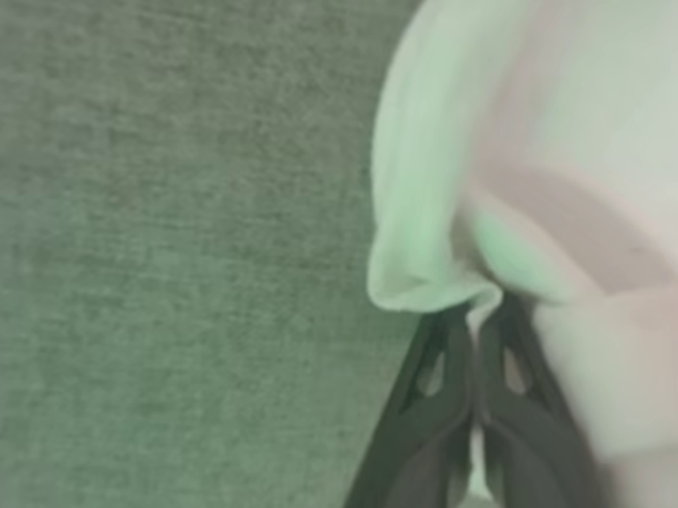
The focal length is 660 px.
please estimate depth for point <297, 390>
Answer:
4.0 inches
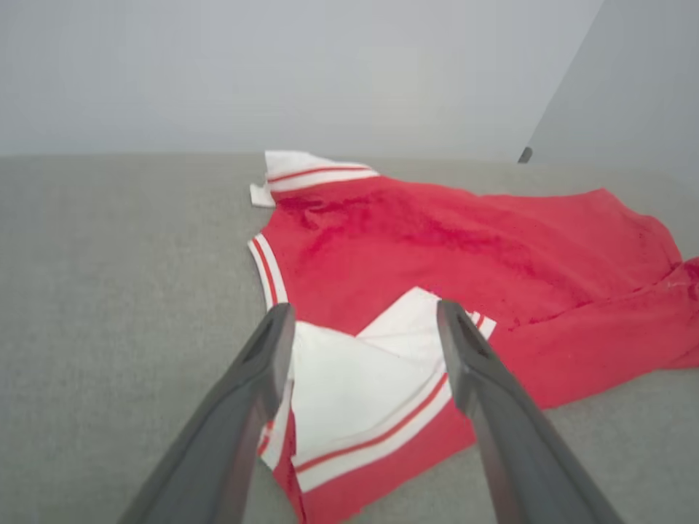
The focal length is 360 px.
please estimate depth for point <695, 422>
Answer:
9.4 inches
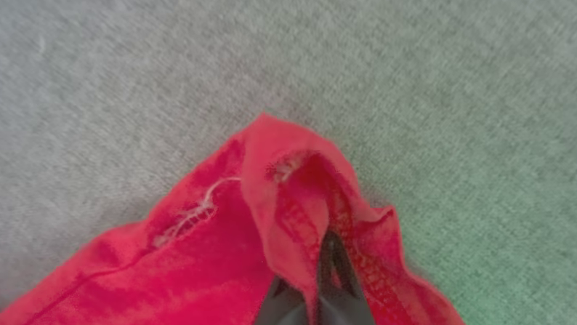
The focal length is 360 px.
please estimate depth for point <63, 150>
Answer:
4.0 inches
